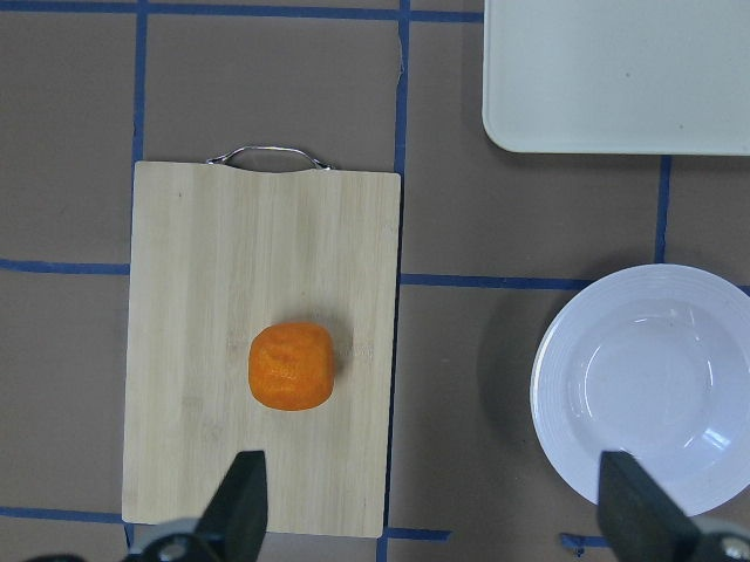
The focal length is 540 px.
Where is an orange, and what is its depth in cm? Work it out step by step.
Position in the image: (290, 362)
Opposite edges: (291, 322), (291, 410)
Size in the image = 410 - 322 = 88 px
True size: about 7.2 cm
Distance from the camera = focal length * true size / size in the image = 540 * 7.2 / 88 = 44.2 cm
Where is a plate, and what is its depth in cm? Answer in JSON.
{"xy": [641, 374], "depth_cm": 49.6}
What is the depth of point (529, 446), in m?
0.51
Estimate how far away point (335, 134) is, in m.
0.50
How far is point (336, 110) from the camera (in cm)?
49.7
